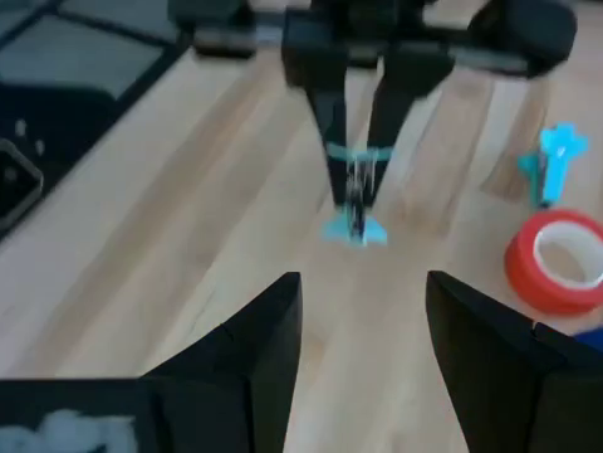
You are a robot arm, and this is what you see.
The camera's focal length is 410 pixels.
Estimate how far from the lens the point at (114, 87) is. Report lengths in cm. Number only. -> 36.7
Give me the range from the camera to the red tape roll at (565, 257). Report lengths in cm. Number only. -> 24.5
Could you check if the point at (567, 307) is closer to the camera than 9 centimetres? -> Nope
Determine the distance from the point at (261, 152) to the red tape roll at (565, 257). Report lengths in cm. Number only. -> 22.2
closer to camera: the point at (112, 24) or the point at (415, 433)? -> point at (415, 433)
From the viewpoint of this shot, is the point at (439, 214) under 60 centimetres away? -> Yep
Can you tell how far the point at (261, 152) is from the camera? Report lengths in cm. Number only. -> 31.5
